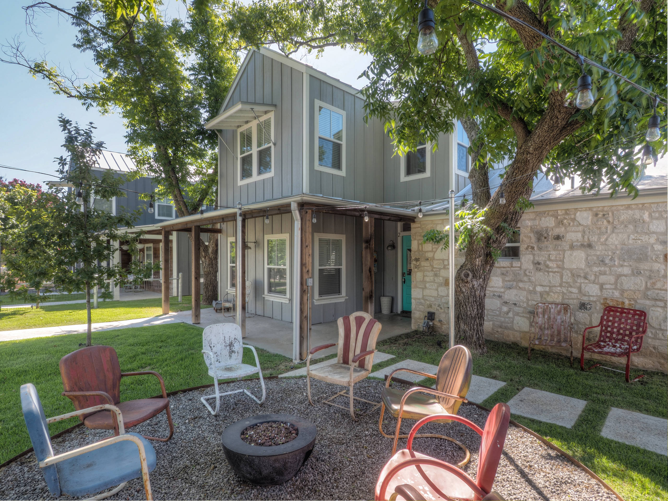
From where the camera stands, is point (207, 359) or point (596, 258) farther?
point (596, 258)

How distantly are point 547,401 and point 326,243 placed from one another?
552cm

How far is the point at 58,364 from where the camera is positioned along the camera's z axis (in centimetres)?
539

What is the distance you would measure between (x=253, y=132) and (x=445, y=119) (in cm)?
475

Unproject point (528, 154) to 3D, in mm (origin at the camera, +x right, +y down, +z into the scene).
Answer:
(2630, -1303, 4645)

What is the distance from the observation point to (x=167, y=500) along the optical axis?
2.39 meters

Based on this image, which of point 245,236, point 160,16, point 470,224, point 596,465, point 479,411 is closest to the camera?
point 596,465

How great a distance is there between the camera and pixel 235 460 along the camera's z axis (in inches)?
94.4

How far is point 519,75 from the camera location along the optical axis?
513 centimetres

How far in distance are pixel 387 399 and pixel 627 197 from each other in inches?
191

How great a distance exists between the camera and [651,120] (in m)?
2.93

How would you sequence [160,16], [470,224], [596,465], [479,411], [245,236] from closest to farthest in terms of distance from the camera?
[596,465], [479,411], [470,224], [245,236], [160,16]

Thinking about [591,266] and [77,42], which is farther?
[77,42]

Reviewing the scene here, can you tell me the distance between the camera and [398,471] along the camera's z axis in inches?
81.2

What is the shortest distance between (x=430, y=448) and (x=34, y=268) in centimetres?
588

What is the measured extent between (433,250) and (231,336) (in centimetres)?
470

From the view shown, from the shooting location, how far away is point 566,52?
2.92 meters

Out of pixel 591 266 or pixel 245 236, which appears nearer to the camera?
pixel 591 266

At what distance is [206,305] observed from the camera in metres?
11.6

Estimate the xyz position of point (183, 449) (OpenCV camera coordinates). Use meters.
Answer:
(-1.33, 1.75, 3.01)

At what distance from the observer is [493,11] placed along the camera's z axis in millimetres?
2252

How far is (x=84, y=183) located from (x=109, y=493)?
15.9 ft

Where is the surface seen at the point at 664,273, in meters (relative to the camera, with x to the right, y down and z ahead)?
(4.74, 0.33, 4.91)
